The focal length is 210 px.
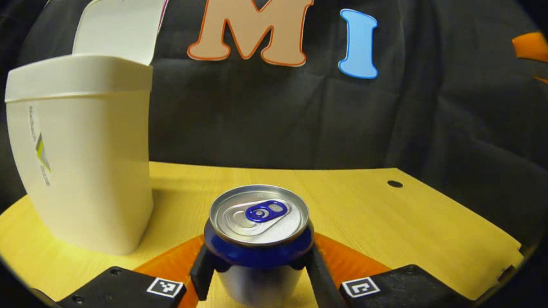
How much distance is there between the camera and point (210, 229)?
0.105m

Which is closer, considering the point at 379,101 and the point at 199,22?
the point at 199,22

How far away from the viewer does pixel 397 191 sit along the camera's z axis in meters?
0.513

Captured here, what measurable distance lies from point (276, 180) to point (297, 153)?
13.6 centimetres

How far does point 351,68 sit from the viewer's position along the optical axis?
54.4 centimetres

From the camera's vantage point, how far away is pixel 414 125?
58.4 centimetres

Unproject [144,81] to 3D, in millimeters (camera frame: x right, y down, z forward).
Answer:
(-189, -118, 237)

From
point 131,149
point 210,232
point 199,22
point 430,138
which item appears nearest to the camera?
point 210,232

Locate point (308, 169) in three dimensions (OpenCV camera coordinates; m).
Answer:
(0.115, 0.059, 0.674)

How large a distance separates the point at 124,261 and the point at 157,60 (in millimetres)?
531

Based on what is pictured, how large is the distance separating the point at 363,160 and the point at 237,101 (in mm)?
489

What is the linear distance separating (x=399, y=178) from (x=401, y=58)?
0.469m

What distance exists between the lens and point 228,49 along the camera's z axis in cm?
45.2

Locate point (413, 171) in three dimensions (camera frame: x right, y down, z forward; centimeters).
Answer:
(51.0, 8.4, 61.8)

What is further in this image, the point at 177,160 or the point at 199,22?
the point at 177,160

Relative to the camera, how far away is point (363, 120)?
0.612m

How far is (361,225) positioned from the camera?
14.35 inches

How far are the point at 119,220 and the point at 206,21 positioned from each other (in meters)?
0.523

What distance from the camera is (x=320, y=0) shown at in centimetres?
43.5

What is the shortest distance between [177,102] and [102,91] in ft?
1.233

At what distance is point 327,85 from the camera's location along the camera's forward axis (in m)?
0.562

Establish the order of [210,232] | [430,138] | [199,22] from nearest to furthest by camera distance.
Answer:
[210,232] < [199,22] < [430,138]

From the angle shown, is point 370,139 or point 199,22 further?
point 370,139
